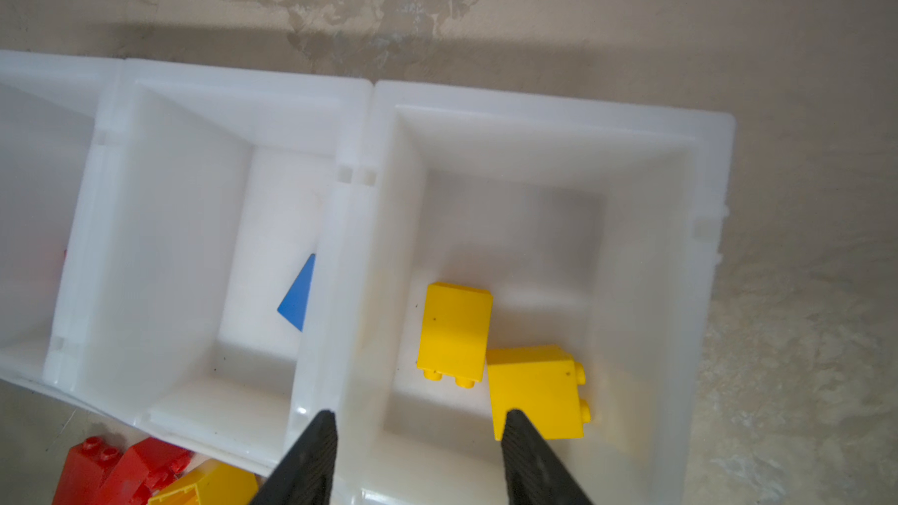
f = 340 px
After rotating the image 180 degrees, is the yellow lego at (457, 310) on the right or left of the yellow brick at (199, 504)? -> left
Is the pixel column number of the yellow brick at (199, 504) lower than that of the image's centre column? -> yes
